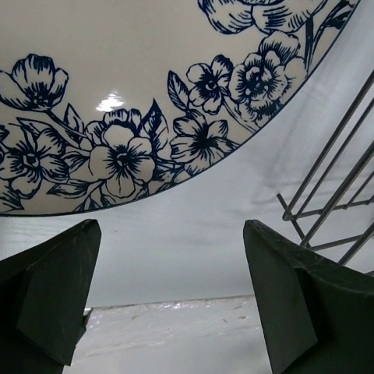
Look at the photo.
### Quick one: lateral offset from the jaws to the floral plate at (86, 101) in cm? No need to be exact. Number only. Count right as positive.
-3

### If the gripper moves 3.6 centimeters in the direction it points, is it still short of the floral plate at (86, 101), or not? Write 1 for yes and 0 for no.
0

